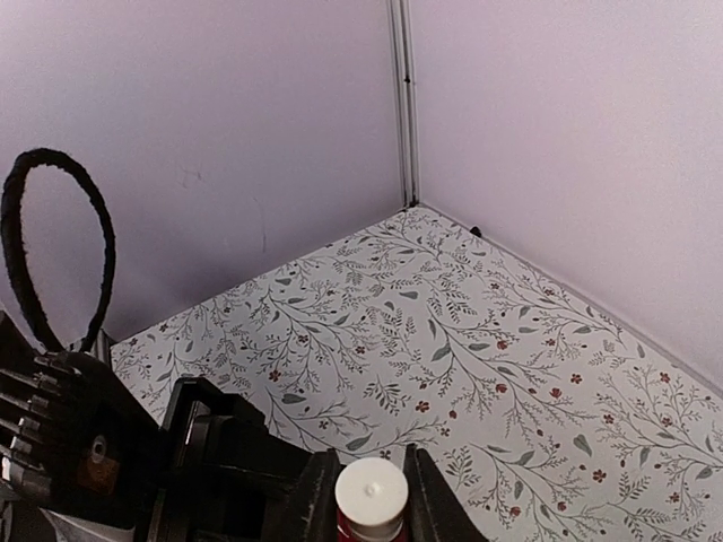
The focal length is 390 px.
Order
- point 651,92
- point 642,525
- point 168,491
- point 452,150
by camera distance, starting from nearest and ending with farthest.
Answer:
point 168,491 → point 642,525 → point 651,92 → point 452,150

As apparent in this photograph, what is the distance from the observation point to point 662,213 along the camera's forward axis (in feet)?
1.331

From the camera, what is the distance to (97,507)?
0.062 metres

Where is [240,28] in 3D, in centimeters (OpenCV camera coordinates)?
(-20.2, -39.4, 52.6)

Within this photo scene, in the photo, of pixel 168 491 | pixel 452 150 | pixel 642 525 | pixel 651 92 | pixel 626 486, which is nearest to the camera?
pixel 168 491

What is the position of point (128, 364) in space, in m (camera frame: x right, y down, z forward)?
(-0.392, 0.159, 0.548)

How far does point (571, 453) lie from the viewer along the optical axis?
367mm

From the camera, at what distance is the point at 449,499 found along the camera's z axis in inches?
2.65

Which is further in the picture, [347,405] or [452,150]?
[452,150]

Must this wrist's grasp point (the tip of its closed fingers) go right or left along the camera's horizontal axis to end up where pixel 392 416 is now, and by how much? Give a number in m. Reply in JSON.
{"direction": "right", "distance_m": 0.035}

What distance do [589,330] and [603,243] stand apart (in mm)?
135

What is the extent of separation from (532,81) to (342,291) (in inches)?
18.02

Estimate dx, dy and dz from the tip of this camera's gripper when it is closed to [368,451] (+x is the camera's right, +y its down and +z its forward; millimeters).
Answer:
(5, 159, 319)

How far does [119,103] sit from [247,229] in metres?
0.339

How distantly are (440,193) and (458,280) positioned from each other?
257mm

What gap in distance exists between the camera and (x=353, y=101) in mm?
709

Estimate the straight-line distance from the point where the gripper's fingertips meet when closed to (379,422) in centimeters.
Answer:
37.4

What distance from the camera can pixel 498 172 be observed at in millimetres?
645

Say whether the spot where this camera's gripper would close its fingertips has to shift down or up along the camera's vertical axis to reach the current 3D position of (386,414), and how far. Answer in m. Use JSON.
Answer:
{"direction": "down", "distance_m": 0.128}

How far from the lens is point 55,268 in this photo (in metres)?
0.525

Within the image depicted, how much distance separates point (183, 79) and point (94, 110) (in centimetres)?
15.3

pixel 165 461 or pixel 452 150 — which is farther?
pixel 452 150

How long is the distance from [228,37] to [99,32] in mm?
212

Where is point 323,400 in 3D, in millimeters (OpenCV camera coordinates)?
(-51, 170, 477)

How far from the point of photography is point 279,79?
610 millimetres

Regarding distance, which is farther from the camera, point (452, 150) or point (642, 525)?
point (452, 150)

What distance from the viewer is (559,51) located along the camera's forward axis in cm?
43.5
